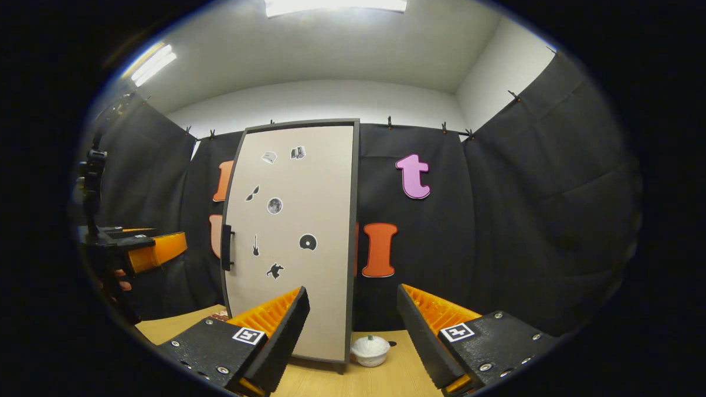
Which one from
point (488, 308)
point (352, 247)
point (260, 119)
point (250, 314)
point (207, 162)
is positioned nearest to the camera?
point (250, 314)

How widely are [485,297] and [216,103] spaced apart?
3.304m

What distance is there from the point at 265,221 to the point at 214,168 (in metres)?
1.194

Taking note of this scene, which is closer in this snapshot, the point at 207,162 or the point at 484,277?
the point at 484,277

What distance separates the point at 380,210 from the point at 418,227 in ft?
0.844

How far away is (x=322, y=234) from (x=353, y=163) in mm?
234

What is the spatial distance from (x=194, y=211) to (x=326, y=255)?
4.074ft

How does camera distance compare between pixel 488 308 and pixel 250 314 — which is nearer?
pixel 250 314

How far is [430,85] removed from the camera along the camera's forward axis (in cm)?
191.1

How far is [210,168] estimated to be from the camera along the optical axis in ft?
3.968

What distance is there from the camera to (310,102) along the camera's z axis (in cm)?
180.5

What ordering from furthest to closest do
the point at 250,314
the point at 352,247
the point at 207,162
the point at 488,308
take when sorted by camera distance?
the point at 207,162 > the point at 488,308 > the point at 352,247 > the point at 250,314

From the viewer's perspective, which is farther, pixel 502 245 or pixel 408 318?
pixel 502 245

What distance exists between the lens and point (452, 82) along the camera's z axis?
5.648ft

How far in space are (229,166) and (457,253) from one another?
5.585 feet

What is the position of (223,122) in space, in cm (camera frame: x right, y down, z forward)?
(-144.2, -97.3, 156.8)

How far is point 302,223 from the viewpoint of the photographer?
1.578ft

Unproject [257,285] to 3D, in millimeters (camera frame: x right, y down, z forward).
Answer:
(-272, 283, 434)

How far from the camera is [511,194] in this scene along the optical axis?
71.5cm

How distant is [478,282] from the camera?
2.599 feet

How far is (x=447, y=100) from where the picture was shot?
1908 millimetres

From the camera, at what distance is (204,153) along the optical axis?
1.206 m

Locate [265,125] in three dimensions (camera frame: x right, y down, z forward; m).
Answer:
(-0.312, -0.298, 0.575)
